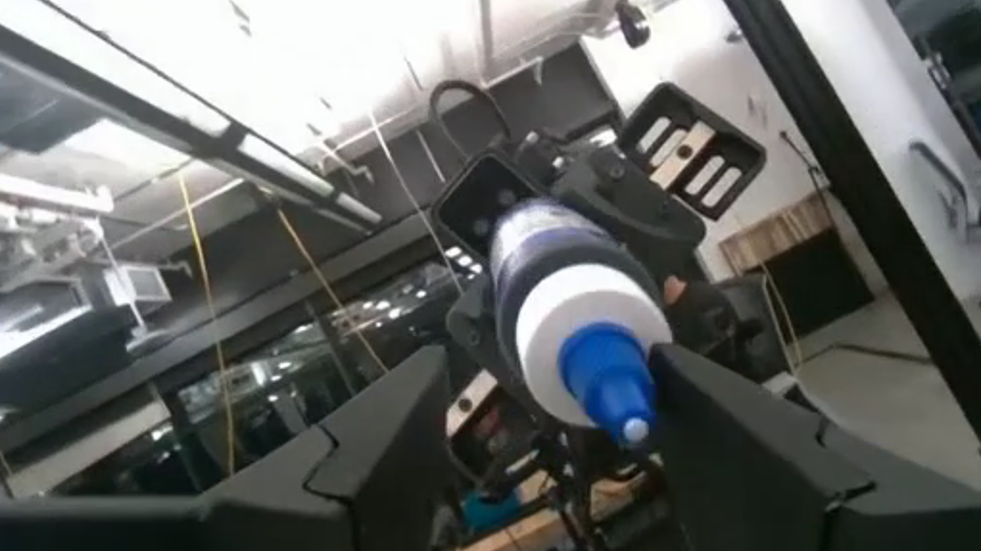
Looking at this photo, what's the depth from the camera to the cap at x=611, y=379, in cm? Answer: 9.5
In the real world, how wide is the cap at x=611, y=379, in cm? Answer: 1.2
